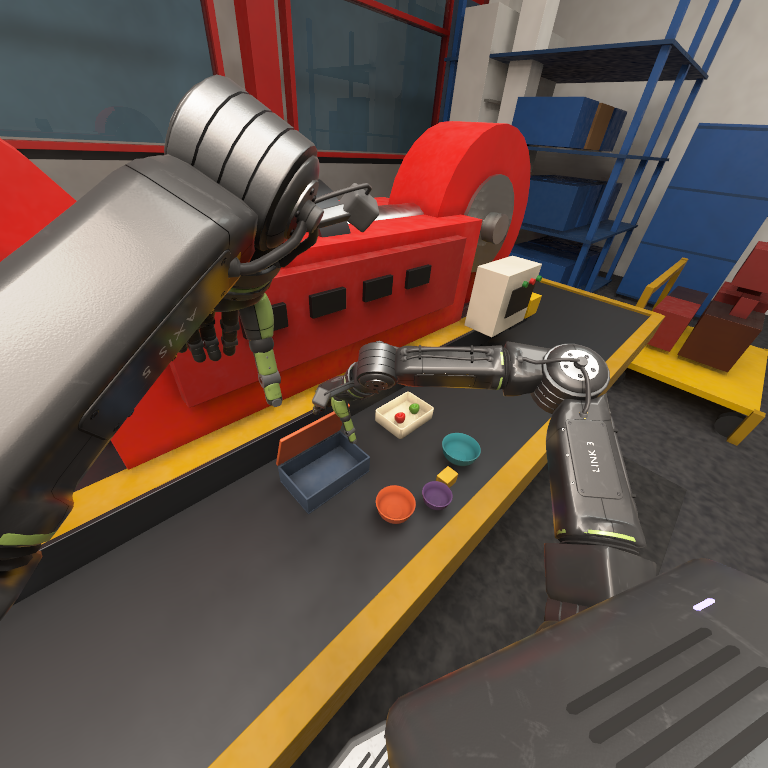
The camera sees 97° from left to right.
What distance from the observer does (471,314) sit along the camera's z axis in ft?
4.755

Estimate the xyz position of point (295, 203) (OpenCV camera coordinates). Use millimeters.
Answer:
(-48, -98, 183)

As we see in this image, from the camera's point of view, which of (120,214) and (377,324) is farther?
(377,324)

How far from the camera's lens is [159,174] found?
14.4cm

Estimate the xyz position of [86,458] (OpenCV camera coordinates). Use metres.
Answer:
(-0.122, 0.031, 0.139)

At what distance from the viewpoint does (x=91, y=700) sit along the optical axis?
537 mm

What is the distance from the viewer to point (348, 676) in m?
0.571

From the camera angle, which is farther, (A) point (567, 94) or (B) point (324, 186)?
(A) point (567, 94)

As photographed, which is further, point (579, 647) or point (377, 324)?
point (377, 324)

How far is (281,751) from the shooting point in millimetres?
497

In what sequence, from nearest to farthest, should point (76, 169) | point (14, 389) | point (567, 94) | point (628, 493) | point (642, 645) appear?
point (14, 389), point (642, 645), point (628, 493), point (76, 169), point (567, 94)

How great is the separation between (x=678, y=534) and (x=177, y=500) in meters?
2.302

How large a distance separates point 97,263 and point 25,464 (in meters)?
0.072

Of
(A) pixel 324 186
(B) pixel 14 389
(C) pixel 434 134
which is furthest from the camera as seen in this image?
(C) pixel 434 134

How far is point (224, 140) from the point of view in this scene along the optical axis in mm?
160

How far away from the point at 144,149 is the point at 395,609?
140.39 inches

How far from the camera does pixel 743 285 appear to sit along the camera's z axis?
8.017ft

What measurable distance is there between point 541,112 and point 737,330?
9.264 feet

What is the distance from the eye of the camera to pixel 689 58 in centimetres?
304.5

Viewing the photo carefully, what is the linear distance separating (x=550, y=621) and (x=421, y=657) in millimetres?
1186

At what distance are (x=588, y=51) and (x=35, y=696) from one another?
16.082 ft

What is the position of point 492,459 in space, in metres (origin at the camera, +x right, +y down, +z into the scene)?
(0.322, 0.224, 1.005)

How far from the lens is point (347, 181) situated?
5232 millimetres
